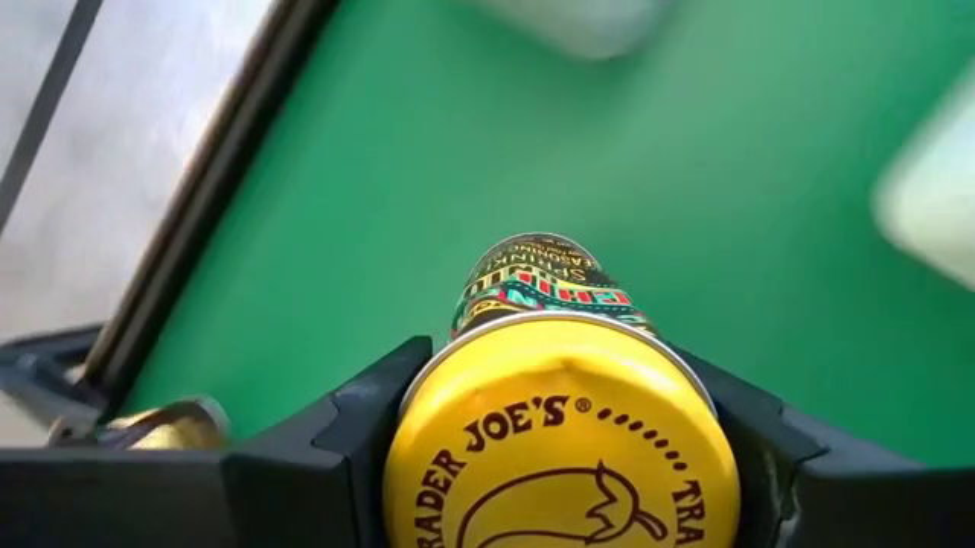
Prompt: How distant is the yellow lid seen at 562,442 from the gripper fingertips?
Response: 5 cm.

